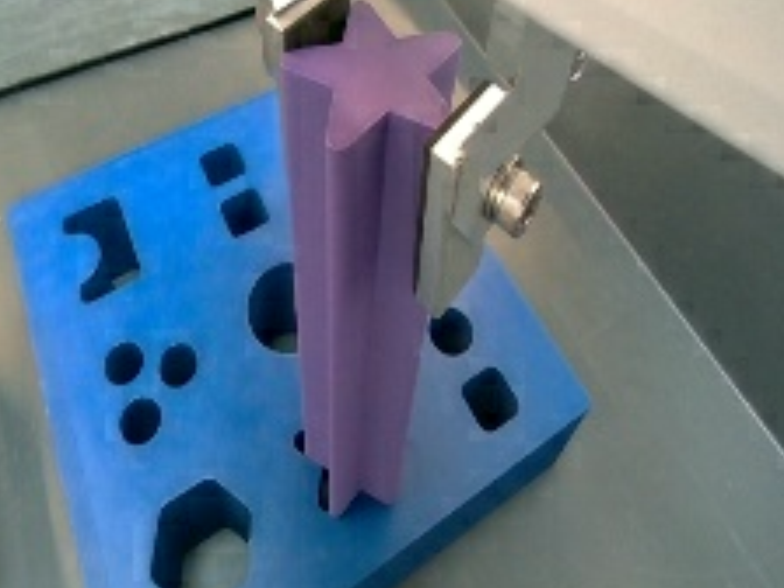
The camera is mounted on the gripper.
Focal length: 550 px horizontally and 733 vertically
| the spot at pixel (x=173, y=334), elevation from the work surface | 50 millimeters |
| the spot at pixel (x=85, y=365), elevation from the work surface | 50 millimeters |
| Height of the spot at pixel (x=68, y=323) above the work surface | 50 millimeters |
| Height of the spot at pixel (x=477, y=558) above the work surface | 0 millimeters |
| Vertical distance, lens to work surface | 278 millimeters |
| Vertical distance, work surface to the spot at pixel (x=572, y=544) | 0 millimeters |
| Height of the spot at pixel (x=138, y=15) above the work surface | 17 millimeters |
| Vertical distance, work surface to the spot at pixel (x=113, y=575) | 50 millimeters |
